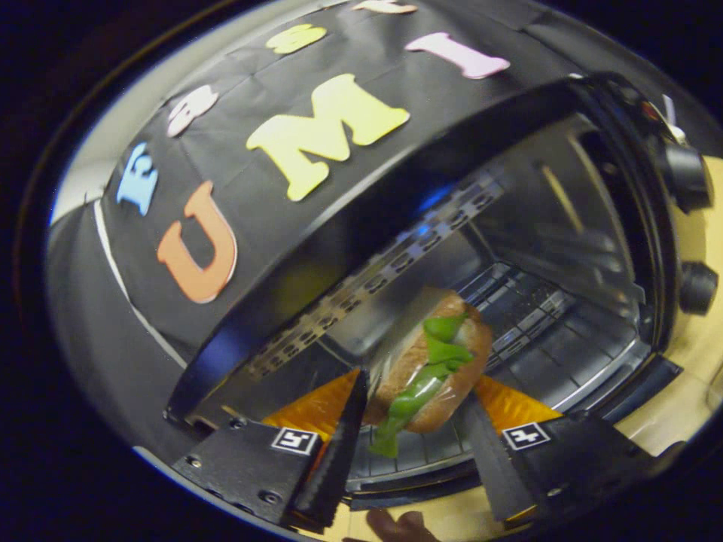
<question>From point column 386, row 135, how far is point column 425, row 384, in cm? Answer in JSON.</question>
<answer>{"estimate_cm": 54.4}</answer>
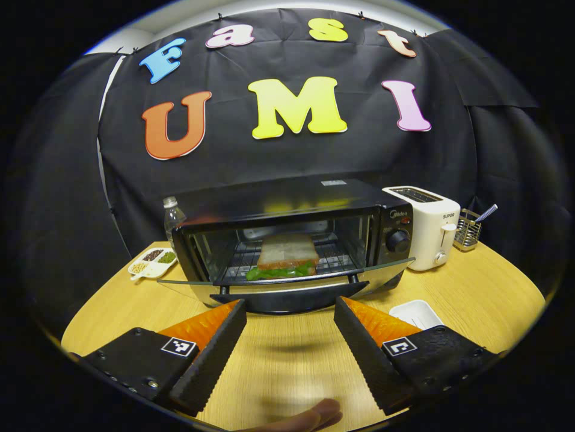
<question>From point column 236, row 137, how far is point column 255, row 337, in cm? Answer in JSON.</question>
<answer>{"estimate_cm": 64.4}</answer>
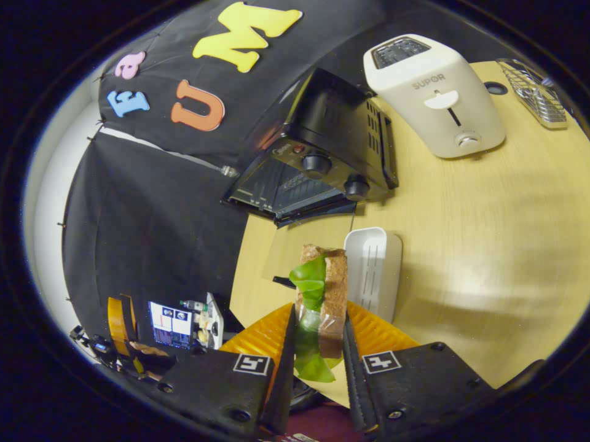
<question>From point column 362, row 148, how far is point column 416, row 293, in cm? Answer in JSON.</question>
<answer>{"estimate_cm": 22.1}</answer>
